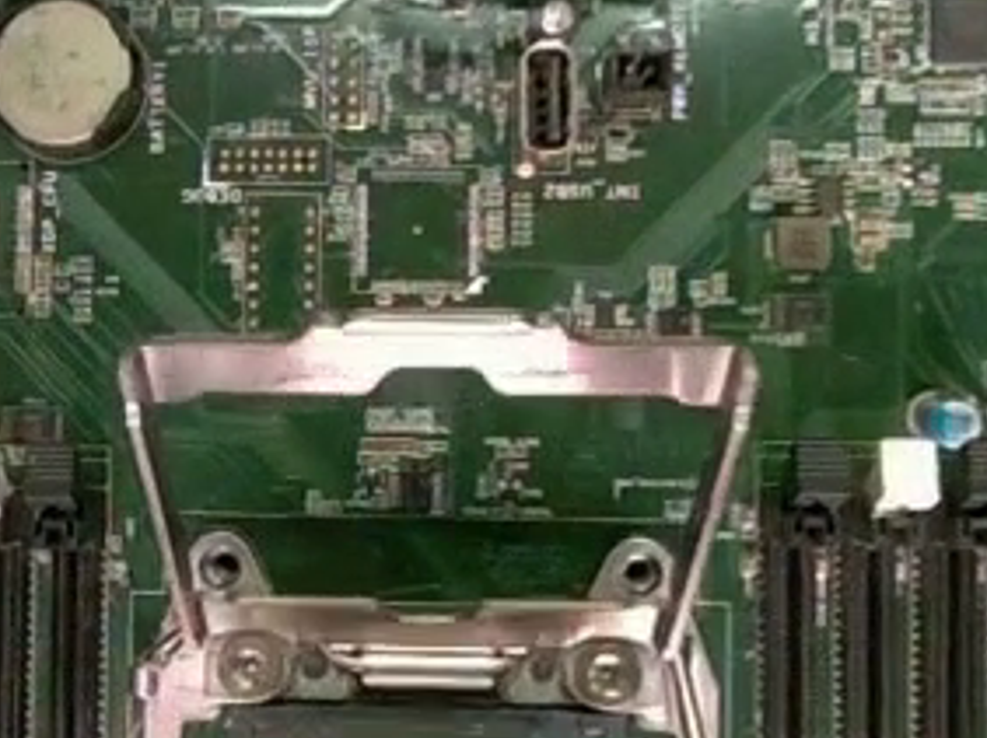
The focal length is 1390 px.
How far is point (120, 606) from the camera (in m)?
0.19
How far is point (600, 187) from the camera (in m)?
0.19
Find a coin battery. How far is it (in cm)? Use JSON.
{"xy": [68, 71], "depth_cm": 18.6}
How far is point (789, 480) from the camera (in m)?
0.18
